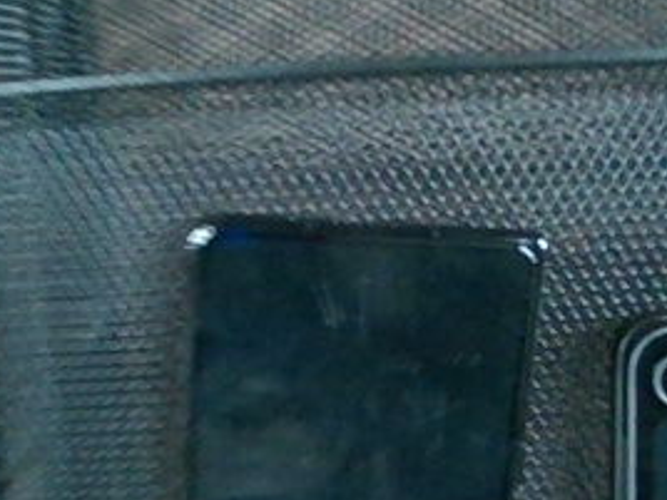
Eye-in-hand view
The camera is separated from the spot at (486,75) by 17.9 cm.
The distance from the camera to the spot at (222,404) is 19.3 cm.
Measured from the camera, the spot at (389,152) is 32.3 cm away.
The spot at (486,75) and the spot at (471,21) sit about 14.7 cm from each other.
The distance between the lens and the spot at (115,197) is 20.7 cm.
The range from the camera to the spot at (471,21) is 31.9 cm.
